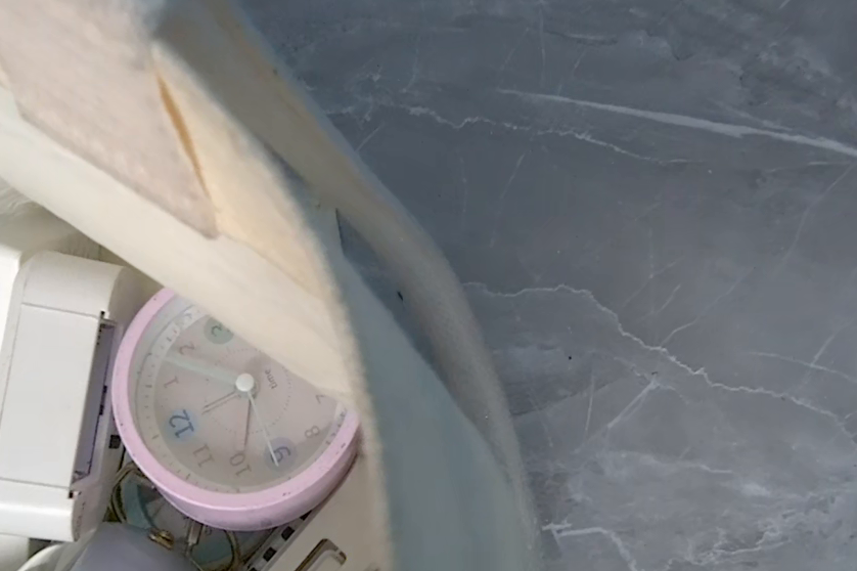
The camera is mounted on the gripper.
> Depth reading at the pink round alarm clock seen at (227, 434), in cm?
24.0 centimetres.
